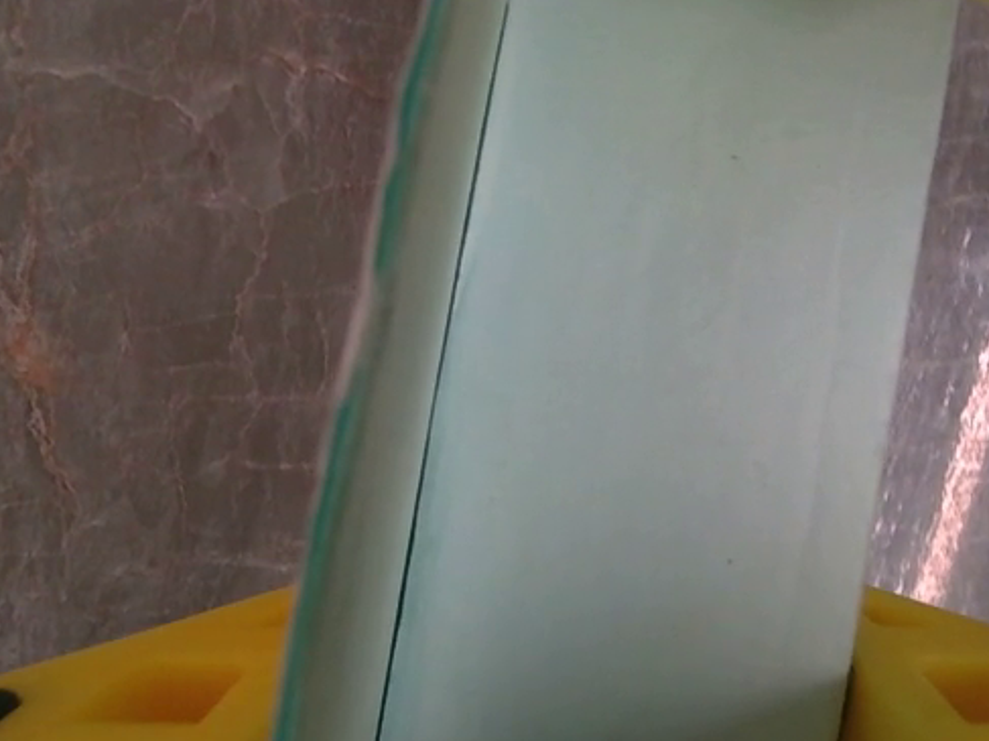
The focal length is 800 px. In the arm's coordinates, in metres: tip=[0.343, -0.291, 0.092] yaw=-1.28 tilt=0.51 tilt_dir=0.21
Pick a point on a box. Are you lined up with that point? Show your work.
Box: at (679, 335)
Where the gripper would land: (577, 612)
Offset right in the image: about 0.008 m
Offset up in the image: about 0.031 m
Image right, in the arm's axes = (cos(yaw), sin(yaw)) = (cos(-1.28), sin(-1.28)) = (0.287, -0.958)
Image up, in the arm's axes = (-sin(yaw), cos(yaw)) = (0.958, 0.287)
Move = offset right * image right + offset up * image up = 0.008 * (0.287, -0.958) + 0.031 * (0.958, 0.287) = (0.032, 0.001) m
Target = tip + move = (0.343, -0.291) + (0.032, 0.001) = (0.375, -0.290) m
Distance to move = sqrt(0.032^2 + 0.001^2) = 0.032 m
Lined up (within 0.02 m)? 0.032 >= 0.02, so no
